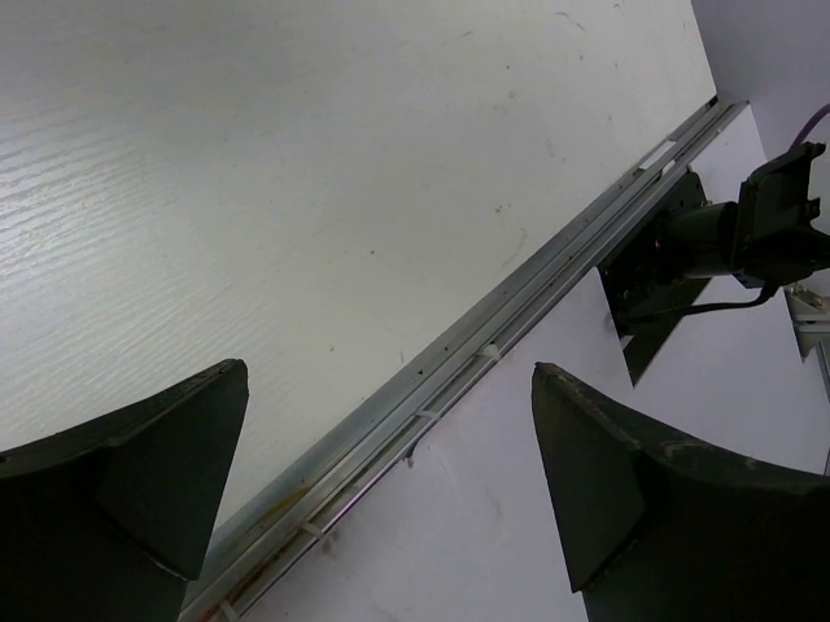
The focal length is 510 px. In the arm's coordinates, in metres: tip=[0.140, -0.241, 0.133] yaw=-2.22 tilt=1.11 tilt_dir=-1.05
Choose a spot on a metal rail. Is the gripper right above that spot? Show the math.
Metal rail: at (480, 350)
Where the gripper would land: (241, 366)
Gap right in the image ≈ 0.159 m
Gap up in the image ≈ 0.010 m
Image right, in the arm's axes = (cos(yaw), sin(yaw)) = (cos(-2.22), sin(-2.22)) = (-0.605, -0.797)
Image up, in the arm's axes = (-sin(yaw), cos(yaw)) = (0.797, -0.605)
Move = gap right × image right + gap up × image up = 0.159 × (-0.605, -0.797) + 0.010 × (0.797, -0.605) = (-0.088, -0.133) m
Goal = tip + move = (0.140, -0.241) + (-0.088, -0.133) = (0.052, -0.374) m
Length of the move = √((-0.088)² + (-0.133)²) = 0.159 m
Lined up (within 0.02 m)? 0.159 ≥ 0.02, so no
